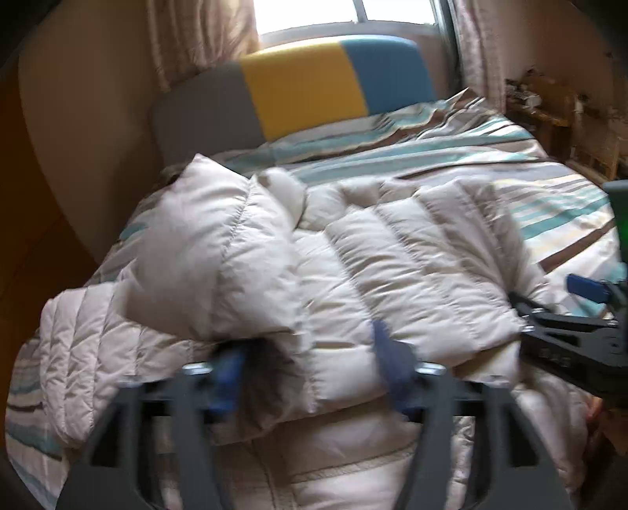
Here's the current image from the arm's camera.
- The puffy jacket at (412, 255) — depth?
- Around 0.161 m
- Compare the depth of the point at (217, 252) and the point at (176, 343); which is closer to the camera?
- The point at (217, 252)
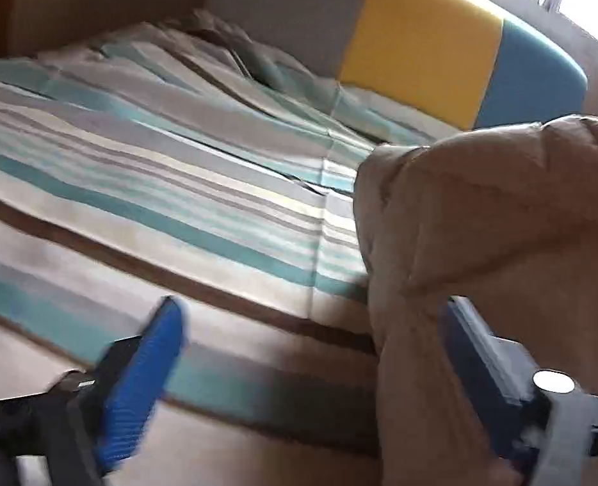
- The coat at (558, 260) — depth?
- Around 0.144 m
- Compare the depth of the point at (56, 237) and the point at (191, 479); which is closer to the camera?
- The point at (191, 479)
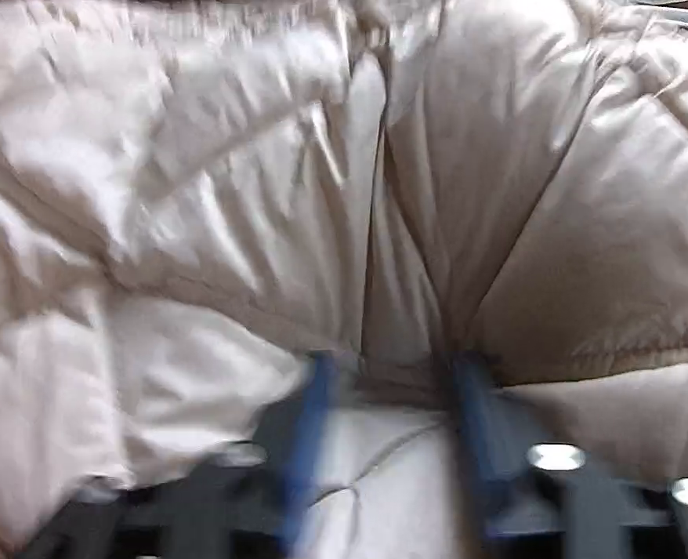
- The point at (437, 101) — depth?
- Around 0.121 m
- Compare the depth of the point at (450, 147) and the point at (675, 536); which is closer to the camera?
- The point at (675, 536)
